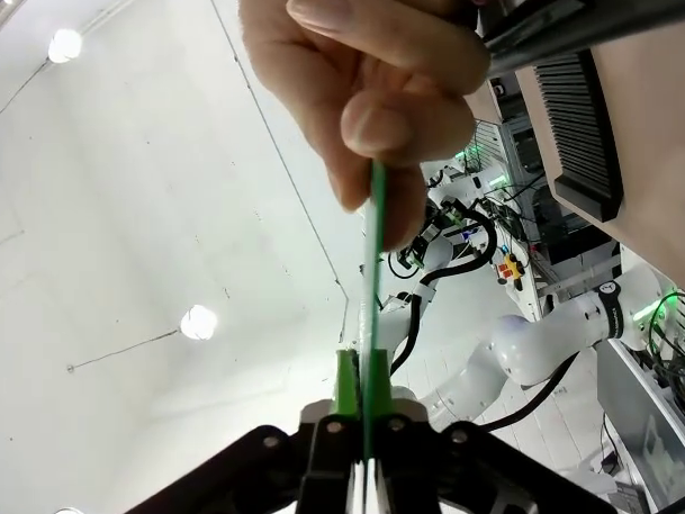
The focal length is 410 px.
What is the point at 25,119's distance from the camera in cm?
398.3

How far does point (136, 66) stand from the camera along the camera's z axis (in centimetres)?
438.3

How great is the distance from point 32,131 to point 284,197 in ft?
12.229

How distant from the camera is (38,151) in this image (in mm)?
4194

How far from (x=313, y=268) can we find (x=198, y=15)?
3.876m

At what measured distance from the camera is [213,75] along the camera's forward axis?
4.614 m

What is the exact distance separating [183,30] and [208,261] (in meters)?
3.207

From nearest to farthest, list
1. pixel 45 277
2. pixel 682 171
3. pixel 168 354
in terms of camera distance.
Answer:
1. pixel 682 171
2. pixel 45 277
3. pixel 168 354

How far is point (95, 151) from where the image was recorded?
15.396 feet

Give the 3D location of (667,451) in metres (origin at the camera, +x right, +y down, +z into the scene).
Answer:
(0.737, 0.442, 0.620)

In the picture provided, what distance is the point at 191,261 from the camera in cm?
556.0

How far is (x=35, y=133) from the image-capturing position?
4.130m

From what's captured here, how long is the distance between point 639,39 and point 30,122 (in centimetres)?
608.8

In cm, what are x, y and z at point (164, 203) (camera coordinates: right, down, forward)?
(-244.7, -74.5, 517.5)

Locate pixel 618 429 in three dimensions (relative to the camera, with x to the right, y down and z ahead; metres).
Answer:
(0.835, 0.522, 0.944)

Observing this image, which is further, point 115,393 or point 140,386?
point 140,386

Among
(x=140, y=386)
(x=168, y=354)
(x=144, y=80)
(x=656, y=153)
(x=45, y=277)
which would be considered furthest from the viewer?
(x=168, y=354)

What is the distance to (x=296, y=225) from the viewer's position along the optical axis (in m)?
5.593

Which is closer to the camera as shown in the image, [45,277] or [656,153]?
[656,153]

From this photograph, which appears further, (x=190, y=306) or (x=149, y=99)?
(x=190, y=306)

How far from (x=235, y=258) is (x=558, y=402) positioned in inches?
177.09

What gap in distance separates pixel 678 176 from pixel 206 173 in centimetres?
535.3

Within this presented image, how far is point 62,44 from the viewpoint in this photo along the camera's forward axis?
2.528 m
